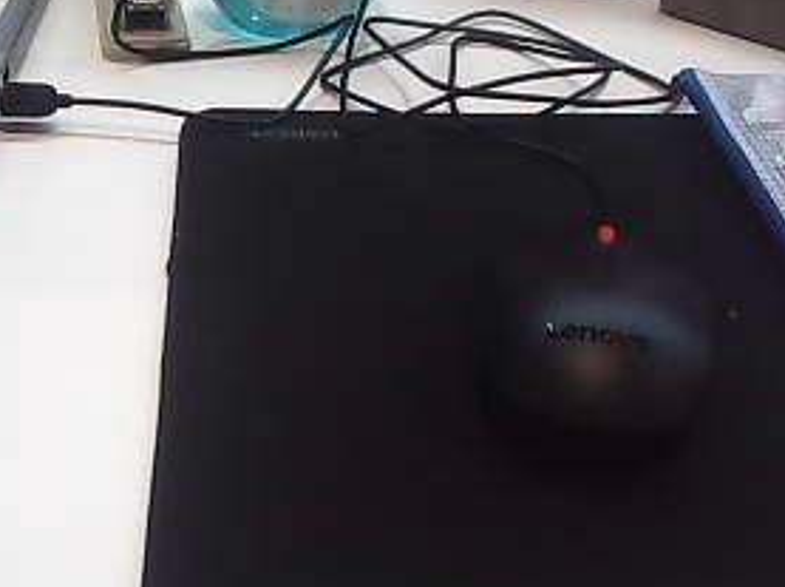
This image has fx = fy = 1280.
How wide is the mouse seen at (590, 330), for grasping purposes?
6.1 cm

